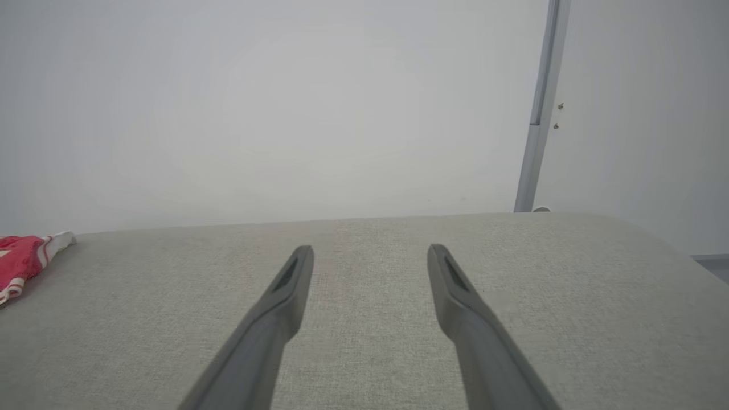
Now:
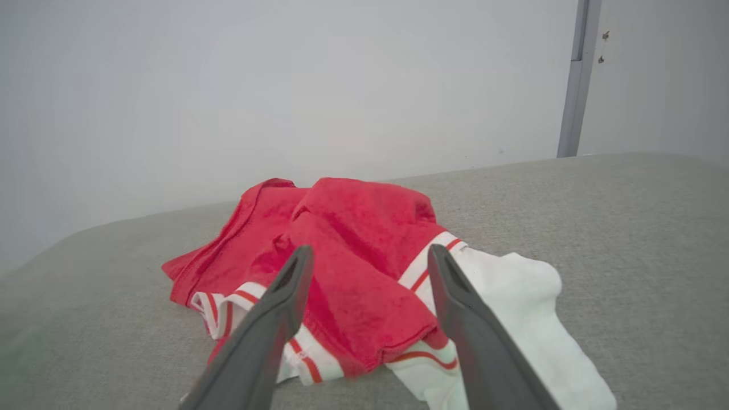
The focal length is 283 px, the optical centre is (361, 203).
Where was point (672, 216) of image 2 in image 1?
[601, 279]
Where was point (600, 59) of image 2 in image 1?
[555, 125]
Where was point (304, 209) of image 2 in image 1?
moved
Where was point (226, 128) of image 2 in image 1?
[206, 153]
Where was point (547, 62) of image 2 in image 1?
[509, 126]
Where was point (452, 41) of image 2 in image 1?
[428, 99]
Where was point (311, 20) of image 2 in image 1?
[301, 64]
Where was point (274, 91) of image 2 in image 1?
[259, 123]
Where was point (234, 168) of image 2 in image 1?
[210, 192]
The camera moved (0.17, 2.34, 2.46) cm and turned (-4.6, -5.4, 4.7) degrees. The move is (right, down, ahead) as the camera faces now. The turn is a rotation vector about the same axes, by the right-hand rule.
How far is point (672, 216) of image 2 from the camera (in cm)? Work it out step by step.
Same point in image 1: (601, 279)
Lens distortion: too large to triangulate
Estimated depth ~ 23.2 cm
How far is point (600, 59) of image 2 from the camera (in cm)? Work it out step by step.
Same point in image 1: (555, 125)
Lens distortion: too large to triangulate
Estimated depth ~ 48.9 cm
